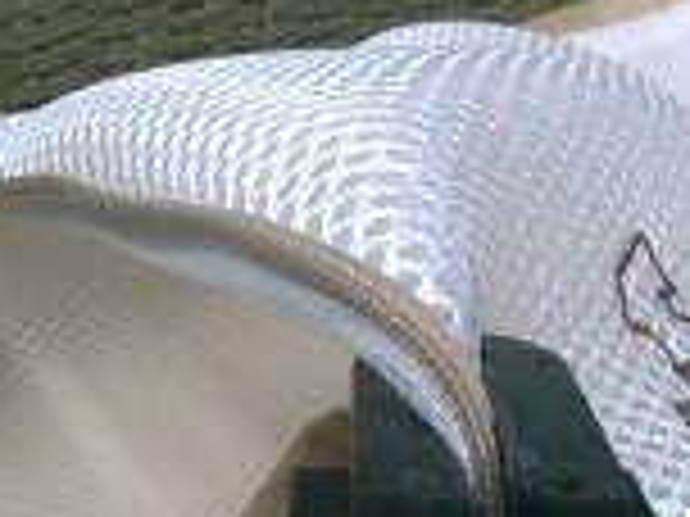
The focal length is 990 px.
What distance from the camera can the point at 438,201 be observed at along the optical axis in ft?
0.380

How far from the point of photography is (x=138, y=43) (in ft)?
1.008

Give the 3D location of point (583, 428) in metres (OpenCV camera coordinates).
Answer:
(0.021, 0.015, 0.087)

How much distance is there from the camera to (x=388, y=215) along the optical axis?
0.355ft

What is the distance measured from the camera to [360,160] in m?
0.117

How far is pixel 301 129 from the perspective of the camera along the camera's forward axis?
0.406 feet

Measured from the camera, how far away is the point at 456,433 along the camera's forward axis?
0.089 meters

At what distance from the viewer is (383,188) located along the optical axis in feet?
0.369

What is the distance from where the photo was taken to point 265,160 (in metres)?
0.119

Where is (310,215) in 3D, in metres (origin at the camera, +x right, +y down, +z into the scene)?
(-0.004, -0.005, 0.109)

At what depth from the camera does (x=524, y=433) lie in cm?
8.5

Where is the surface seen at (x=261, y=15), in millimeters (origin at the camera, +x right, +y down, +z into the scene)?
(-27, -78, 330)

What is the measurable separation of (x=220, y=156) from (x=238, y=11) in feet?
0.686
